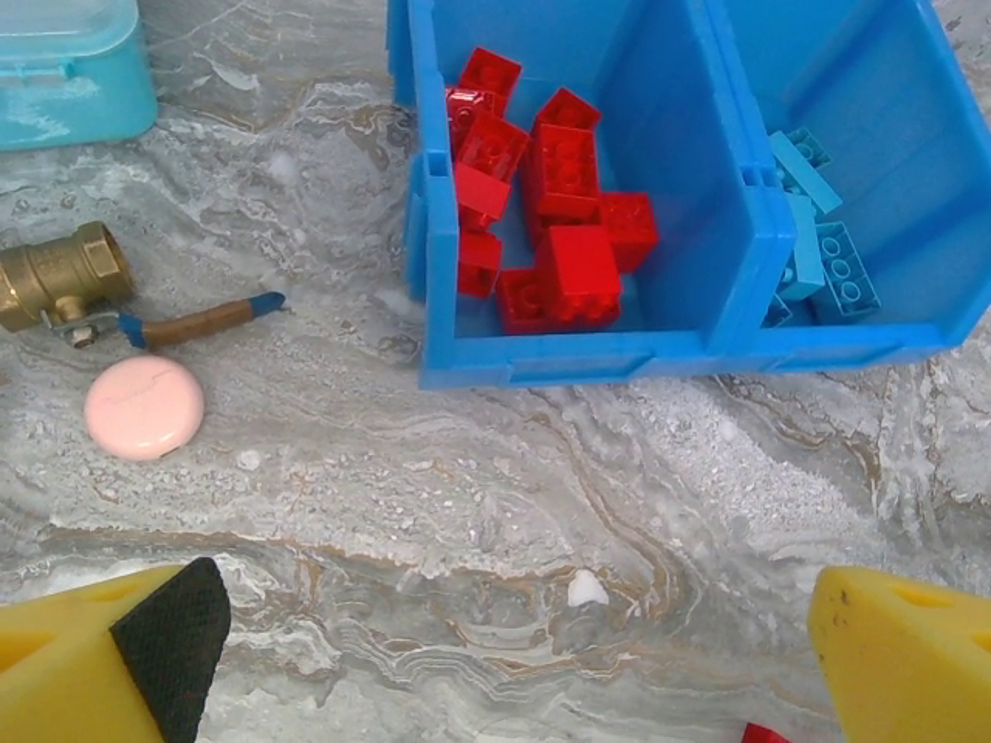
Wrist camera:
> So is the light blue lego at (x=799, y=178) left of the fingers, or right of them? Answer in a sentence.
Relative to the end effector, the light blue lego at (x=799, y=178) falls on the right.
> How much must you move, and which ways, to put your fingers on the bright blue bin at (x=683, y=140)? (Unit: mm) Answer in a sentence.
In gripper coordinates, the offset from the fingertips to the bright blue bin at (x=683, y=140) is 91mm right, 45mm up and 273mm forward.
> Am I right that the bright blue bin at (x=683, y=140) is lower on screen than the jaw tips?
No.
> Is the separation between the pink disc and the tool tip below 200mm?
no
